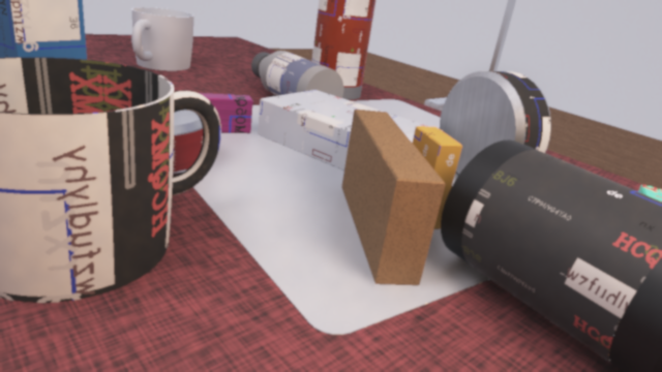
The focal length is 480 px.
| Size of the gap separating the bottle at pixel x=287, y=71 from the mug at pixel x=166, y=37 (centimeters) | 9.3 |
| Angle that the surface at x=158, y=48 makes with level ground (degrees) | 86 |
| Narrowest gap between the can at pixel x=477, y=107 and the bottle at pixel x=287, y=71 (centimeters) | 12.7 |
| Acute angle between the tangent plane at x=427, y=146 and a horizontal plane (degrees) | 90 |
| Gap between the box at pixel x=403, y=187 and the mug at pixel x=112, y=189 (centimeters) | 8.1 |
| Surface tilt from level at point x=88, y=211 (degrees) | 88 |
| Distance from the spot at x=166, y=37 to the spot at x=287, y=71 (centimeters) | 17.3 |
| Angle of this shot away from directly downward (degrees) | 66 |
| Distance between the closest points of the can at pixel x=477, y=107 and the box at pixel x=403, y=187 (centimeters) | 8.3 |
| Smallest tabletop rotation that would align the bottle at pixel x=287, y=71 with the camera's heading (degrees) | 41 |
